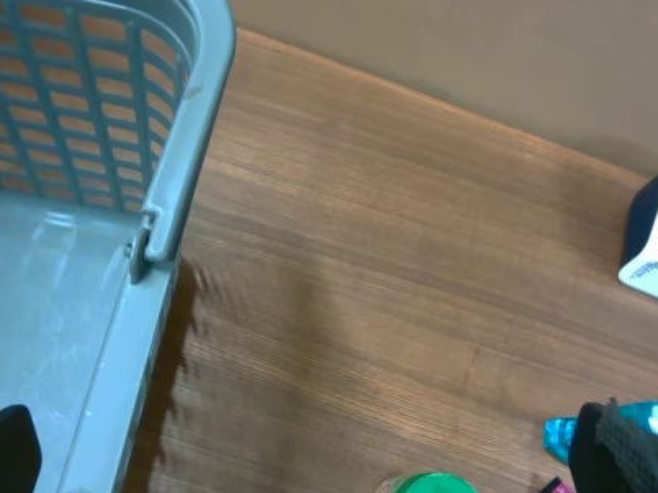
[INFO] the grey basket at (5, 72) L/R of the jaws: Left.
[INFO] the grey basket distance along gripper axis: 27.8 centimetres.
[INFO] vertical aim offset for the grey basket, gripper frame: 2.4 centimetres up.
